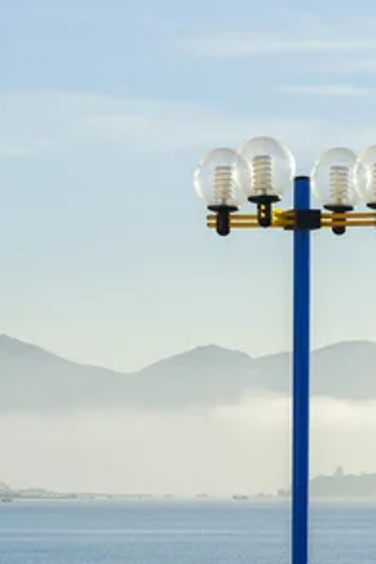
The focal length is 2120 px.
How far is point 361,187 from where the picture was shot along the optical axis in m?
14.9

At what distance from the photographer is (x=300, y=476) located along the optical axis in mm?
14807

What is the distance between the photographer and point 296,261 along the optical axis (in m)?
15.1

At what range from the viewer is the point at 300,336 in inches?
590

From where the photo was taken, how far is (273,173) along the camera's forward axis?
1486cm

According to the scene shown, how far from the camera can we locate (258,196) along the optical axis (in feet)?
48.8

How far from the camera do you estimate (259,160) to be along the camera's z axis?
14.9 m

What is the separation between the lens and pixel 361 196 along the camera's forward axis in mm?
14925

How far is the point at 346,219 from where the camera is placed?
590 inches

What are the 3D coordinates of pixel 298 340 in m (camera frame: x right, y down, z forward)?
(0.78, 0.41, 14.98)
